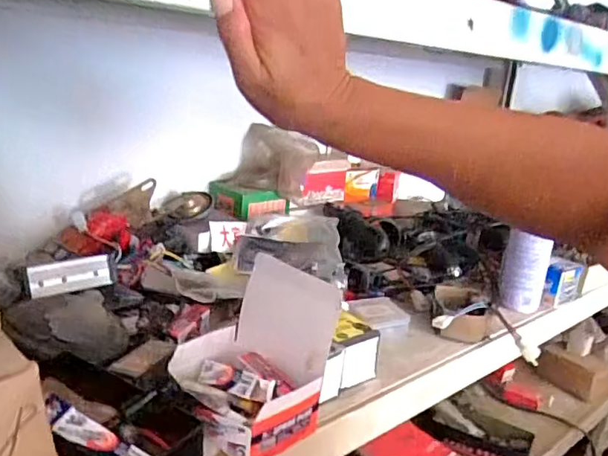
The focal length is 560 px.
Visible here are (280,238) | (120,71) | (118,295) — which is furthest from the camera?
(280,238)

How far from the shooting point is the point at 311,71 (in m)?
0.382

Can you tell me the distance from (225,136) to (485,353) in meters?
0.545

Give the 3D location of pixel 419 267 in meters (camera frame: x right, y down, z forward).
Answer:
(0.201, 0.069, 0.958)

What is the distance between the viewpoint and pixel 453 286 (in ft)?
2.737

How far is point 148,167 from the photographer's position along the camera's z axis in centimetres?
101.7

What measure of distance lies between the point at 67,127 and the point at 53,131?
0.026m

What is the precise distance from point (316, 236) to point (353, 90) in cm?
54.3

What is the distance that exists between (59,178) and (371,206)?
0.581m

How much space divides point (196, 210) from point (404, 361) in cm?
43.9

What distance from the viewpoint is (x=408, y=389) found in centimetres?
65.1

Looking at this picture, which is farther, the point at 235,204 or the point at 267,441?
the point at 235,204

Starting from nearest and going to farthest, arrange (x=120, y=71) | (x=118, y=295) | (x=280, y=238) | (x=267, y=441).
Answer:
1. (x=267, y=441)
2. (x=118, y=295)
3. (x=120, y=71)
4. (x=280, y=238)

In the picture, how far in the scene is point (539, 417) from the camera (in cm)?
122.6

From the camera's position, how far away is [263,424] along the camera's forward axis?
1.556 feet

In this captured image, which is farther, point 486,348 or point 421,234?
point 421,234

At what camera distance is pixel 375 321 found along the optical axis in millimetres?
750

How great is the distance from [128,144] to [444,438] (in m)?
0.803

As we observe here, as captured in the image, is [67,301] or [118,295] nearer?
[67,301]

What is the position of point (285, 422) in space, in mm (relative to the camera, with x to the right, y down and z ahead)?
(-16, 176, 495)

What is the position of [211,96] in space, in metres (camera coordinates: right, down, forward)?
(-0.142, -0.202, 0.871)

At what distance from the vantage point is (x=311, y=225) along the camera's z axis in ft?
3.086

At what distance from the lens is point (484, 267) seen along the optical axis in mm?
979
